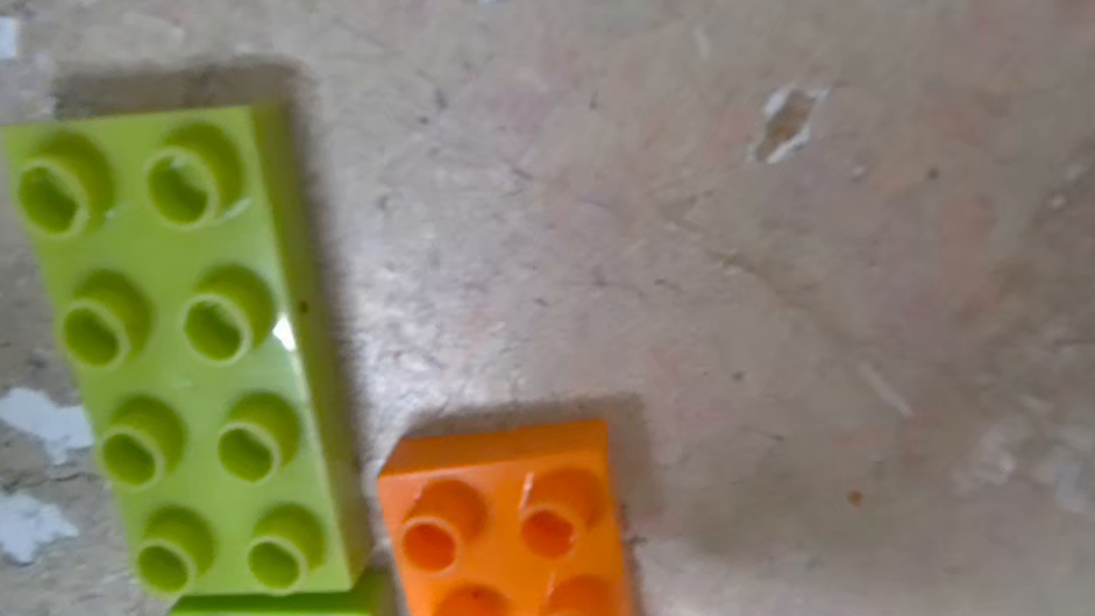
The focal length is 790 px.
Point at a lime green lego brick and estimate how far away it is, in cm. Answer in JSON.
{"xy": [161, 216], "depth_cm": 9.2}
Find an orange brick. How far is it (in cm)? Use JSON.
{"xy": [503, 502], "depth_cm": 10.7}
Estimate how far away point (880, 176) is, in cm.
9.9
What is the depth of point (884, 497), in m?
0.114
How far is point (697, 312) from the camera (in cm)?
10.6
